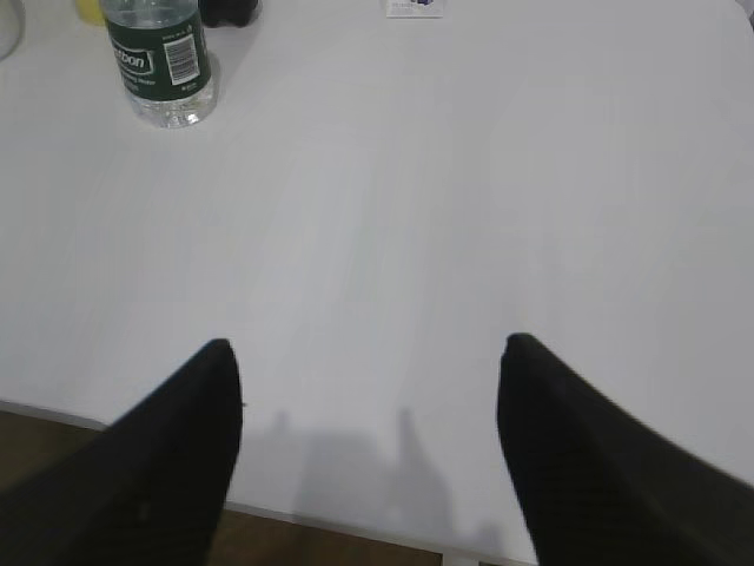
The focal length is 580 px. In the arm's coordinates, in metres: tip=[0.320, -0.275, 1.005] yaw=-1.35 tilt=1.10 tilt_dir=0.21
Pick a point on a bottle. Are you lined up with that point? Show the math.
Bottle: pixel (156, 34)
Where the gripper would land if it went straight down: (359, 560)
Error right in the picture: about -0.121 m
Error up in the picture: about 0.262 m
Picture right, in the arm's axes = (cos(yaw), sin(yaw)) = (cos(-1.35), sin(-1.35)) = (0.219, -0.976)
Picture up, in the arm's axes = (-sin(yaw), cos(yaw)) = (0.976, 0.219)
Move = error right * picture right + error up * picture up = -0.121 * (0.219, -0.976) + 0.262 * (0.976, 0.219) = (0.229, 0.175) m
Goal = tip + move = (0.320, -0.275) + (0.229, 0.175) = (0.549, -0.100) m
Length of the move = sqrt(0.229^2 + 0.175^2) = 0.288 m
Lined up (within 0.02 m)? 0.288 >= 0.02, so no
